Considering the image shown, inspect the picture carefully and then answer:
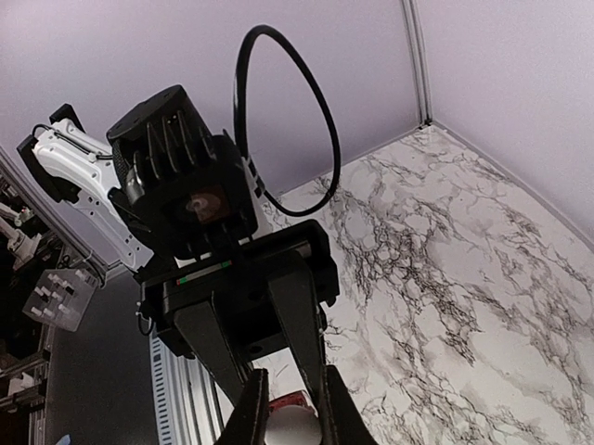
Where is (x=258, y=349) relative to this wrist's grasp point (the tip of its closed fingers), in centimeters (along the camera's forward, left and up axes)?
(8.0, 1.9, -2.3)

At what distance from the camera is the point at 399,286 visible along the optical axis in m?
0.51

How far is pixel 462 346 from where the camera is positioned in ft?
1.32

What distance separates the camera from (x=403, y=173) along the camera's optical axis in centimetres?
69.2

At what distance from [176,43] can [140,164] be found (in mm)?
607

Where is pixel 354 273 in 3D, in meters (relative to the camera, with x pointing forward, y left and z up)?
(0.561, -0.117, -0.095)

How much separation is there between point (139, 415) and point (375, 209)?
0.62 metres

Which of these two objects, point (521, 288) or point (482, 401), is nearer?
point (482, 401)

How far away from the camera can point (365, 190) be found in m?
0.70

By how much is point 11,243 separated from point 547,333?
1670 mm

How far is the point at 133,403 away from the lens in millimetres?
500

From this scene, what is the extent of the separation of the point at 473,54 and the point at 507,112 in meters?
0.14

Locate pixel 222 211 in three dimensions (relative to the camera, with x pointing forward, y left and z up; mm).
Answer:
(107, 22, 3)

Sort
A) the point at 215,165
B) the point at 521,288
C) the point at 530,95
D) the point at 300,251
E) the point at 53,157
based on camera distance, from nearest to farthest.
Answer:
the point at 215,165, the point at 300,251, the point at 53,157, the point at 521,288, the point at 530,95

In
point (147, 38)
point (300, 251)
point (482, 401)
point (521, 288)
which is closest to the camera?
point (300, 251)

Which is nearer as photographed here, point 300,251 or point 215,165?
point 215,165

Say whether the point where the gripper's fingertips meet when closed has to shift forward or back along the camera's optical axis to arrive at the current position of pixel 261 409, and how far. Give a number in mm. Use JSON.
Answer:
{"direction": "back", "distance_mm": 23}

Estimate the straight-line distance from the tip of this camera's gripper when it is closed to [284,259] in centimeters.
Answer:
6.7

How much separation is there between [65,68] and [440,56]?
846 millimetres

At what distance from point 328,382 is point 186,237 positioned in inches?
2.69

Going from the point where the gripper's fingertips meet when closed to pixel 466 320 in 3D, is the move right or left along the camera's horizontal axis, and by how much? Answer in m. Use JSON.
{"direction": "right", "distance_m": 0.272}

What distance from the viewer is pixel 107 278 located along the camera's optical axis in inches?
30.98

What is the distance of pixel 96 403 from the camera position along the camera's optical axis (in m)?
0.52

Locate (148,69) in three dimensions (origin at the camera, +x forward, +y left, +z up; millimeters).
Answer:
(564, 288, 308)

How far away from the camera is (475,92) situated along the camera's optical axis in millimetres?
599

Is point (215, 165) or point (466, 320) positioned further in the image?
point (466, 320)

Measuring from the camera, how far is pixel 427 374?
394mm
